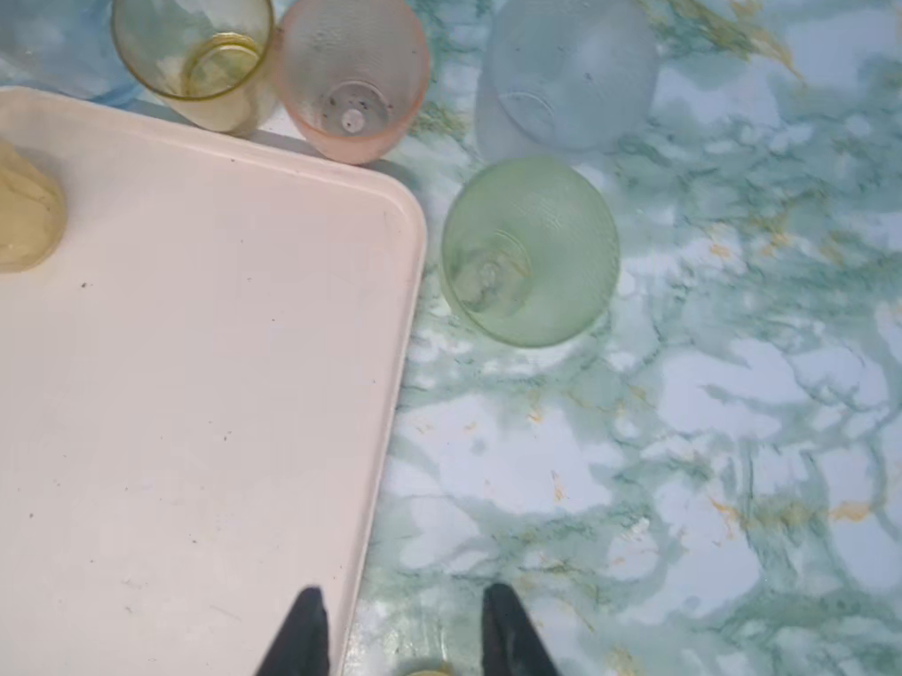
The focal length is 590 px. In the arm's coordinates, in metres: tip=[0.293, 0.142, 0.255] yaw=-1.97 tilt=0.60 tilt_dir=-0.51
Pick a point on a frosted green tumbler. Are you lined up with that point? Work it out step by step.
Frosted green tumbler: pixel (529, 228)
Where the gripper would land if it went straight down: (365, 428)
Offset right in the picture ≈ 0.067 m
Offset up in the picture ≈ 0.089 m
Picture right, in the arm's axes = (cos(yaw), sin(yaw)) = (cos(-1.97), sin(-1.97)) = (-0.389, -0.921)
Picture up, in the arm's axes = (-sin(yaw), cos(yaw)) = (0.921, -0.389)
Move = offset right × picture right + offset up × picture up = 0.067 × (-0.389, -0.921) + 0.089 × (0.921, -0.389) = (0.056, -0.096) m
New position = tip + move = (0.293, 0.142) + (0.056, -0.096) = (0.349, 0.046) m
Length of the move = √(0.056² + (-0.096)²) = 0.111 m
Lined up (within 0.02 m)? 0.111 ≥ 0.02, so no
